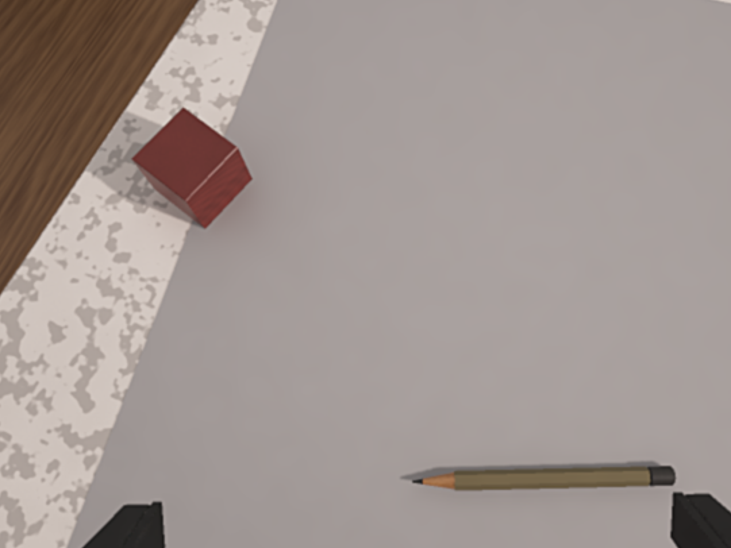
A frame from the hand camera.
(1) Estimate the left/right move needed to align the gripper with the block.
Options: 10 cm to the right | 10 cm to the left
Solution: 10 cm to the left
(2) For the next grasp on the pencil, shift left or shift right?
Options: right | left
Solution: right
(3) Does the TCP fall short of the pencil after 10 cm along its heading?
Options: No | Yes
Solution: Yes
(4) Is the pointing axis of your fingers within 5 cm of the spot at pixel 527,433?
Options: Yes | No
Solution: No
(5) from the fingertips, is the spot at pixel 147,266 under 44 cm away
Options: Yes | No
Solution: Yes
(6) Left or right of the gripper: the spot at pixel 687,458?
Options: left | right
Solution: right
